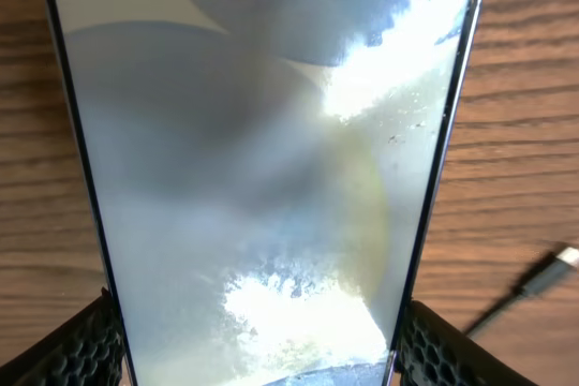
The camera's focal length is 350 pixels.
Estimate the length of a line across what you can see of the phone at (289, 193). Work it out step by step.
Physical size: about 7.4 cm
Endpoints: (89, 193), (433, 193)
Size in the image = 433 - 89 = 344 px
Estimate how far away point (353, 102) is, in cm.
6.6
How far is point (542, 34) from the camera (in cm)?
10.2
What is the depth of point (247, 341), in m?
0.091
